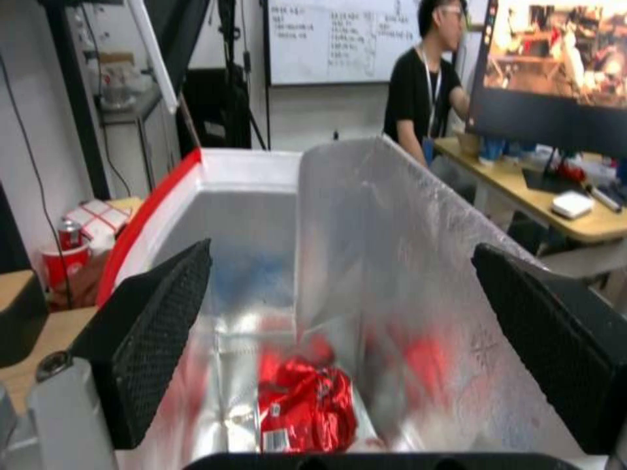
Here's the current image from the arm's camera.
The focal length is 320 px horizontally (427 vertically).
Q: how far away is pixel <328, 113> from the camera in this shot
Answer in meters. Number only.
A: 2.56
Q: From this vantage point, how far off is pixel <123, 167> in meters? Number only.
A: 1.44
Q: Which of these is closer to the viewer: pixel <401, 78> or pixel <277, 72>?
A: pixel <401, 78>
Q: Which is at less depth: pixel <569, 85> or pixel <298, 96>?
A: pixel <569, 85>
